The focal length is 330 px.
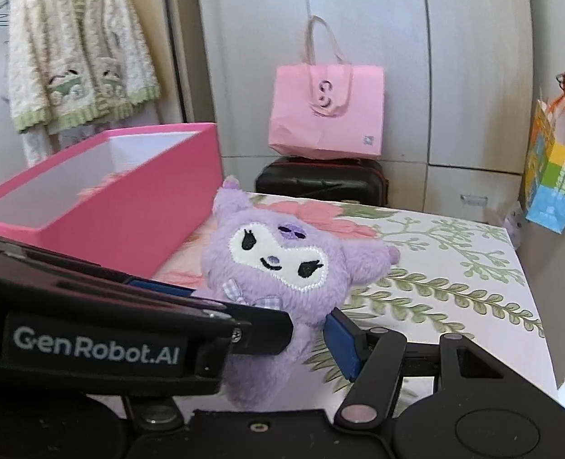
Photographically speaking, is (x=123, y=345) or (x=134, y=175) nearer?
(x=123, y=345)

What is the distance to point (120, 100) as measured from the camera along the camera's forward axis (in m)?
1.038

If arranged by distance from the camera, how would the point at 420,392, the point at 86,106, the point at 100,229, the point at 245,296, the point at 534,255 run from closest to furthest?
the point at 245,296, the point at 420,392, the point at 100,229, the point at 534,255, the point at 86,106

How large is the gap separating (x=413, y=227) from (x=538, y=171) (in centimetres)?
46.0

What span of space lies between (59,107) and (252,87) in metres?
0.625

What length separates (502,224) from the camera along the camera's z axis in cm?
91.7

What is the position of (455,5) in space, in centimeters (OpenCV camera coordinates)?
(50.2, -63.2, 71.3)

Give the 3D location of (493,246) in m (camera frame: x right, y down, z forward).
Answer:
(0.241, 0.017, 0.334)

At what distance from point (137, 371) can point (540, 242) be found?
1005 millimetres

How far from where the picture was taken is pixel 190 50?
1144 millimetres

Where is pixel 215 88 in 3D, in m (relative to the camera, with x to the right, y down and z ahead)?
(-0.214, -0.468, 1.045)

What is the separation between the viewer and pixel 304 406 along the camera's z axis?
0.194 m

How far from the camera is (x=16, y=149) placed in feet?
3.978

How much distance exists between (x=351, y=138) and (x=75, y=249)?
76.1 cm

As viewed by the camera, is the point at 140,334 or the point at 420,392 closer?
the point at 140,334

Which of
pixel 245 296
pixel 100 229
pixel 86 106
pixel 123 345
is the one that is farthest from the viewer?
pixel 86 106

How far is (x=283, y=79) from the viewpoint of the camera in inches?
35.84

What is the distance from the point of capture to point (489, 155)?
2.941ft

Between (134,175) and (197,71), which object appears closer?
(134,175)

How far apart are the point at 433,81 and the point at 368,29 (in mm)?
236

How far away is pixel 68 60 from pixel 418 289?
1122mm

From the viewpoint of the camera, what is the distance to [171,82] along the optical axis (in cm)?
118.1

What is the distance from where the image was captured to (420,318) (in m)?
0.250
